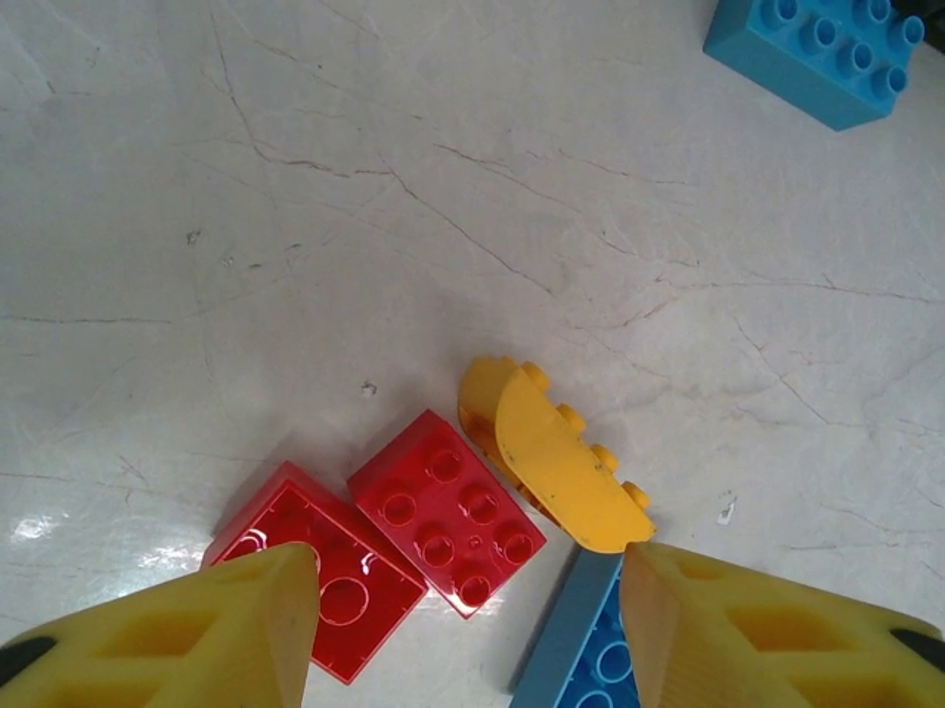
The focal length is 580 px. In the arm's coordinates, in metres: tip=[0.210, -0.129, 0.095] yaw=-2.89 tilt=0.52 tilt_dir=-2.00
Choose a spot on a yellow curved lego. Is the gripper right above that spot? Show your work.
Yellow curved lego: pixel (529, 435)
Spot straight below the gripper: (388, 480)
Offset right in the image ≈ 0.033 m
Offset up in the image ≈ 0.012 m
Image right, in the arm's axes = (cos(yaw), sin(yaw)) = (cos(-2.89), sin(-2.89)) = (-0.969, -0.249)
Image up, in the arm's axes = (-sin(yaw), cos(yaw)) = (0.249, -0.969)
Move = offset right × image right + offset up × image up = 0.033 × (-0.969, -0.249) + 0.012 × (0.249, -0.969) = (-0.029, -0.020) m
Goal = tip + move = (0.210, -0.129) + (-0.029, -0.020) = (0.181, -0.149) m
Distance to move = √((-0.029)² + (-0.020)²) = 0.035 m
Lined up (within 0.02 m)? 0.035 ≥ 0.02, so no
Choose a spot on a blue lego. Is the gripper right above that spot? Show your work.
Blue lego: pixel (832, 55)
Spot straight below the gripper: (388, 480)
Offset right in the image ≈ 0.140 m
Offset up in the image ≈ 0.124 m
Image right, in the arm's axes = (cos(yaw), sin(yaw)) = (cos(-2.89), sin(-2.89)) = (-0.969, -0.249)
Image up, in the arm's axes = (-sin(yaw), cos(yaw)) = (0.249, -0.969)
Move = offset right × image right + offset up × image up = 0.140 × (-0.969, -0.249) + 0.124 × (0.249, -0.969) = (-0.105, -0.155) m
Goal = tip + move = (0.210, -0.129) + (-0.105, -0.155) = (0.105, -0.284) m
Distance to move = √((-0.105)² + (-0.155)²) = 0.187 m
Lined up (within 0.02 m)? 0.187 ≥ 0.02, so no
